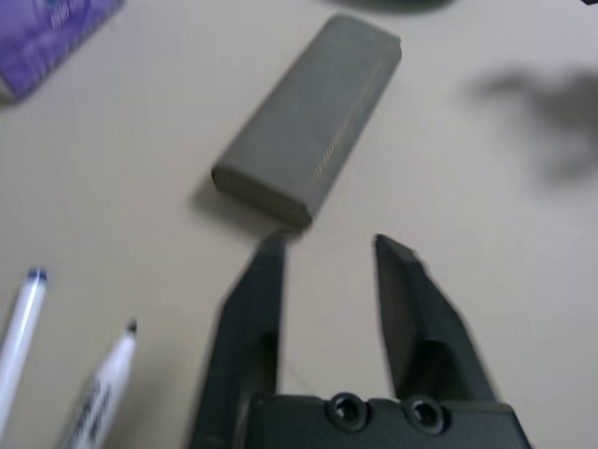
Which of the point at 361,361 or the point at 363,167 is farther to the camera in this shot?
the point at 363,167

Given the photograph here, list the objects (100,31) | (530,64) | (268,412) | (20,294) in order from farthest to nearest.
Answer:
(530,64), (100,31), (20,294), (268,412)

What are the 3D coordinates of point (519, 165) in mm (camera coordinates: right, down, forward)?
(150, -43, 250)

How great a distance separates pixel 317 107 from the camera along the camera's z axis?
211 millimetres

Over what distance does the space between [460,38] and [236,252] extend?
26.0cm

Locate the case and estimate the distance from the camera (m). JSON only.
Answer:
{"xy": [308, 118], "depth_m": 0.206}

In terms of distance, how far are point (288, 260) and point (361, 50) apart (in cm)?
14.5

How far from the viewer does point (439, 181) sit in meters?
0.237

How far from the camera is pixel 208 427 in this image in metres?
0.063

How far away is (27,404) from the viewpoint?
0.153m

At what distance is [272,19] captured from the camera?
284 millimetres

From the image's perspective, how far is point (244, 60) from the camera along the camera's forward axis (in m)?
0.260

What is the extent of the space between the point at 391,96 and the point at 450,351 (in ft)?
0.728

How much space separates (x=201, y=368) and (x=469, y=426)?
134 millimetres

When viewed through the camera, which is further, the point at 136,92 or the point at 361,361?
the point at 136,92

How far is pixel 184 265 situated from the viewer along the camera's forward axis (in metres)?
0.189

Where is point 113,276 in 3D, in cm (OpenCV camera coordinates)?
(-9.1, 2.4, 18.1)

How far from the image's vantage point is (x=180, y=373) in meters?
0.167
